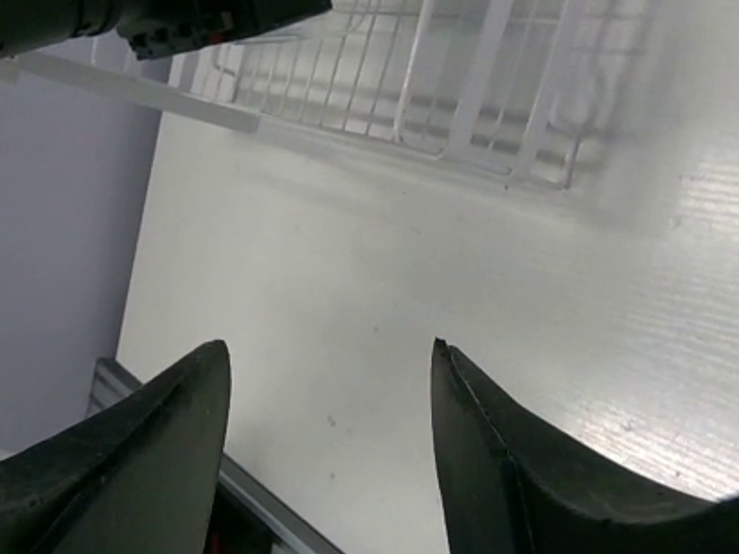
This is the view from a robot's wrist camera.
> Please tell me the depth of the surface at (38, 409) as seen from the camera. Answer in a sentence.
The distance from the camera to the surface at (38, 409) is 82.1cm.
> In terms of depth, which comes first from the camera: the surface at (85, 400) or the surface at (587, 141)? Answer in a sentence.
Of the surface at (587, 141) and the surface at (85, 400), the one nearer the lens is the surface at (587, 141).
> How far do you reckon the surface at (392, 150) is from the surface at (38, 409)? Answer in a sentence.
The distance from the surface at (392, 150) to the surface at (38, 409) is 56.7cm.
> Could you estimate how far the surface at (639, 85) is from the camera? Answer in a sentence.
The surface at (639, 85) has a depth from the camera of 38.1cm.
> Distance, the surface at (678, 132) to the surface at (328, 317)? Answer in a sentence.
Between the surface at (678, 132) and the surface at (328, 317), the distance is 28.9cm.
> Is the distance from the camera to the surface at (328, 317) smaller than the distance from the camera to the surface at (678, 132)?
No
